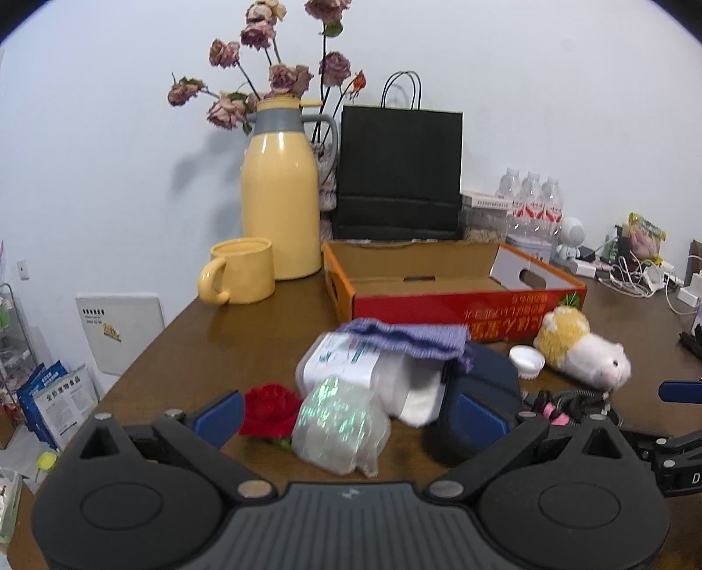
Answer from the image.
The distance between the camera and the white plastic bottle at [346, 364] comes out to 24.4 cm.
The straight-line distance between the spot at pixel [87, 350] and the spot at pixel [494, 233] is 143.5 cm.
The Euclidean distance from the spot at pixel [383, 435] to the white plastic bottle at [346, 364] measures 7.3 cm.
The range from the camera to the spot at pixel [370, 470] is 18.4 cm.
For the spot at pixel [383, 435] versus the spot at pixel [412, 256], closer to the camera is the spot at pixel [383, 435].
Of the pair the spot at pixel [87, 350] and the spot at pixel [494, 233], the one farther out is the spot at pixel [87, 350].
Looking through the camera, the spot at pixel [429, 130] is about 57.6 cm away.
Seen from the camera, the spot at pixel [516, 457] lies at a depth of 7.0 cm.
